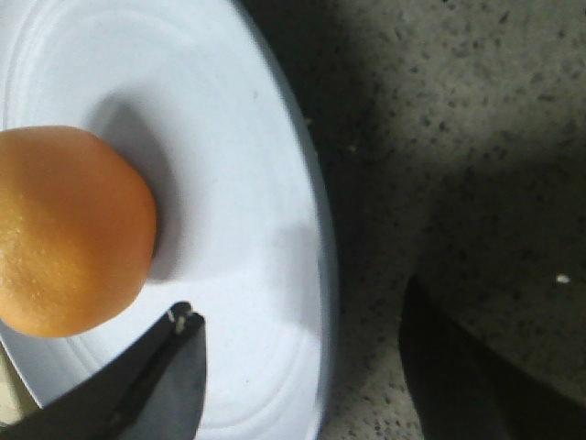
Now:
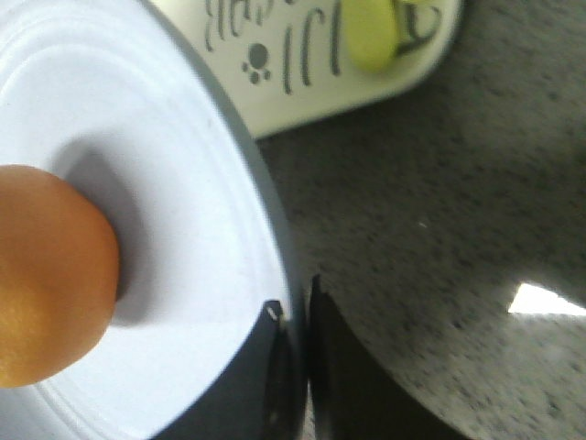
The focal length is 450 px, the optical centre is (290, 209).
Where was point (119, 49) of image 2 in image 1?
out of view
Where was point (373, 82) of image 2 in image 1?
out of view
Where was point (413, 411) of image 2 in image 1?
on the gripper
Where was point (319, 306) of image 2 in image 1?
on the gripper
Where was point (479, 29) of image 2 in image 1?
out of view
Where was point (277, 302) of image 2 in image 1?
on the gripper
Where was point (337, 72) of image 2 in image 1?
out of view
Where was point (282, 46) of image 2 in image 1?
out of view
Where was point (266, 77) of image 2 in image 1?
out of view
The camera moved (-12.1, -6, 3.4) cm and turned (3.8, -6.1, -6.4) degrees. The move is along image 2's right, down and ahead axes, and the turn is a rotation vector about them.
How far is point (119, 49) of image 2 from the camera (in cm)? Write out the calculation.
In image 1: out of view, so can't triangulate
Depth by eye: about 13.9 cm
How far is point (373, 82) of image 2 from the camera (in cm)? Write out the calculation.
In image 1: out of view, so can't triangulate
Depth by eye: about 18.2 cm
